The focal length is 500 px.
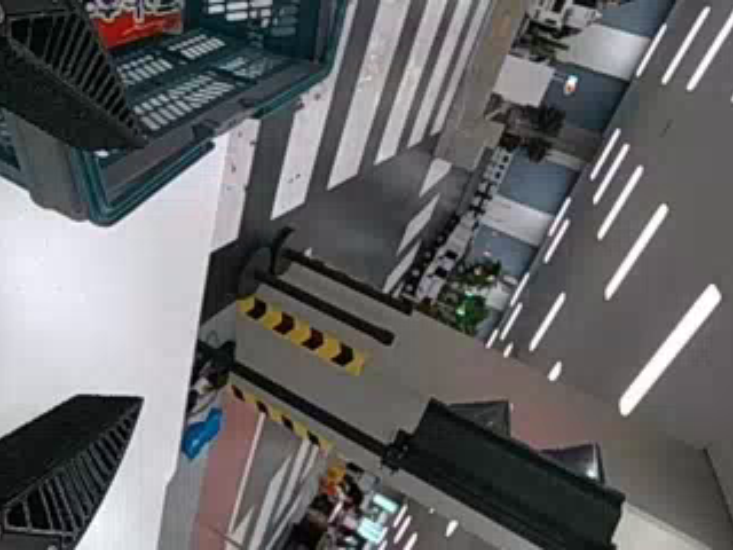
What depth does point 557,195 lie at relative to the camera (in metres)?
14.99

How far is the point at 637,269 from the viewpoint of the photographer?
571.0cm

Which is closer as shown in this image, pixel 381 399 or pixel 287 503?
pixel 381 399

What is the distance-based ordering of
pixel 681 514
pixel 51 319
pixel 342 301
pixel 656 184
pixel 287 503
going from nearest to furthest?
pixel 51 319 < pixel 681 514 < pixel 342 301 < pixel 656 184 < pixel 287 503

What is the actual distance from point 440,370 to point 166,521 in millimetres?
2188

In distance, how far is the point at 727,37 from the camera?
6.80 metres

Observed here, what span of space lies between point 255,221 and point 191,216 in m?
1.97

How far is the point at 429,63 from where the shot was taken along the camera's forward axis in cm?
434.2

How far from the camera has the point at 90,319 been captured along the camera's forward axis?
1.777ft

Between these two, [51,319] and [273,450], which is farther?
[273,450]

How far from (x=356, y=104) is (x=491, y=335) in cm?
1202.9

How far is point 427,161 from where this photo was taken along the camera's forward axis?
6.43 metres

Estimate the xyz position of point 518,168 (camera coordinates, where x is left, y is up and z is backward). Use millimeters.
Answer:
(-4438, 3145, -15084)

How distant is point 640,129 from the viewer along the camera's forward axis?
945.6cm

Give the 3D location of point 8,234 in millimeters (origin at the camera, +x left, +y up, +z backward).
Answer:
(307, 34, -395)

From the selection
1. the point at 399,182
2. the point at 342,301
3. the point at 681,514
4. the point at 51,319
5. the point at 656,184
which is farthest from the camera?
the point at 656,184

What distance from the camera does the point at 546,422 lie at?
2825 mm

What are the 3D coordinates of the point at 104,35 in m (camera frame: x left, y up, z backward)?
(0.202, 0.185, -0.362)

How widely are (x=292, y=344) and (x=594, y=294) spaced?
543.7 cm

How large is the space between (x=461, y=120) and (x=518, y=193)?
30.299 ft

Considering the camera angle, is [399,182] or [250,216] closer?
[250,216]

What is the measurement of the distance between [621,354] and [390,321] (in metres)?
2.85

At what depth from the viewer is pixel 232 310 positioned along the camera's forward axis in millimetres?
2795
